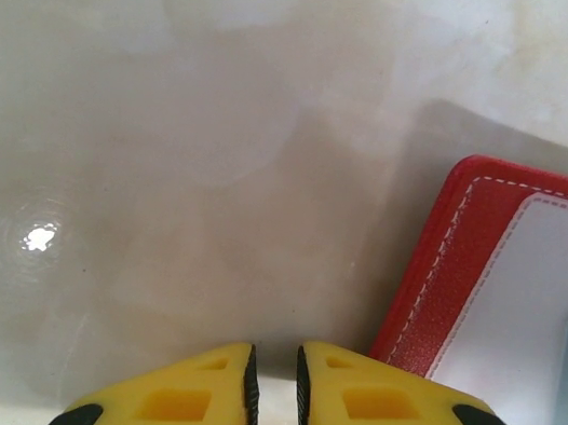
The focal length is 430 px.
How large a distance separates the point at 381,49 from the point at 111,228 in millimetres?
53

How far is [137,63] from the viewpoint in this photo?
6.2cm

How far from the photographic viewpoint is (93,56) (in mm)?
61

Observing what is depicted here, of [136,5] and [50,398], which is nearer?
[136,5]

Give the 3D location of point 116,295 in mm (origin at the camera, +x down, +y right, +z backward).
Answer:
(15, -30, -76)

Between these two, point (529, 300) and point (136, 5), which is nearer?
point (136, 5)

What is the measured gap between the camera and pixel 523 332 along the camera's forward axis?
0.293 feet

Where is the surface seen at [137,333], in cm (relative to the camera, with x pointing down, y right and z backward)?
(2.3, -2.8, -8.0)

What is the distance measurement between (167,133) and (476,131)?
5.4 centimetres

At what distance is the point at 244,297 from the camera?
0.081m

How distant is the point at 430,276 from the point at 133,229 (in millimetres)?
54

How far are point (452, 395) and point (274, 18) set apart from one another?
0.065 meters

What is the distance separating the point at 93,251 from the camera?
2.84 inches

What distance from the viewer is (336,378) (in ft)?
0.238

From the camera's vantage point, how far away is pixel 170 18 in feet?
0.199

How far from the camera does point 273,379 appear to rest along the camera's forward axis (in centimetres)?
9.0

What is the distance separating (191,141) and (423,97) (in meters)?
0.040

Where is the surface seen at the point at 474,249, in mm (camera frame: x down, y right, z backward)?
(7, 35, -78)

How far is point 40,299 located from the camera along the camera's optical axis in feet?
0.242

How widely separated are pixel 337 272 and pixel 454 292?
23 millimetres
